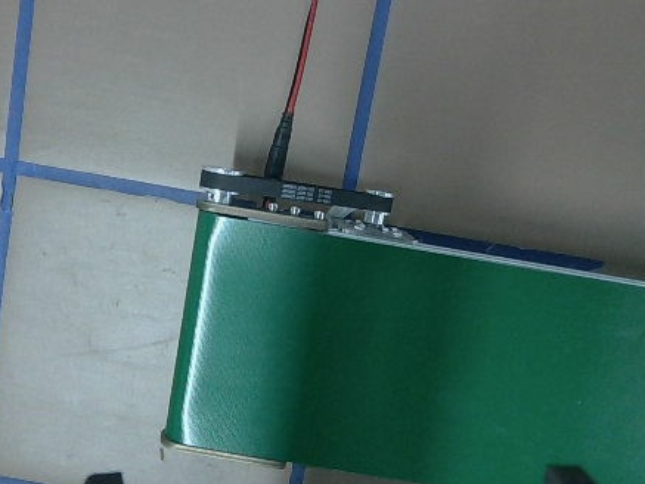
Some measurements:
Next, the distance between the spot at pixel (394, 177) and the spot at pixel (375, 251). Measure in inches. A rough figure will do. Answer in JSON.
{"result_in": 3}
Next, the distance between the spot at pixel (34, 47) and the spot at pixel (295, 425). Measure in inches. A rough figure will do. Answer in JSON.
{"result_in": 12}
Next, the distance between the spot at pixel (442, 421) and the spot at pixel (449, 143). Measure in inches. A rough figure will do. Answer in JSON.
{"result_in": 7}
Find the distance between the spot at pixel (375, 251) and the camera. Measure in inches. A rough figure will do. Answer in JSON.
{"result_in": 16}
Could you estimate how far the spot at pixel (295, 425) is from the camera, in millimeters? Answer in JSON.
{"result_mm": 428}
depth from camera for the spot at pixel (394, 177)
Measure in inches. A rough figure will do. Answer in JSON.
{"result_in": 19}
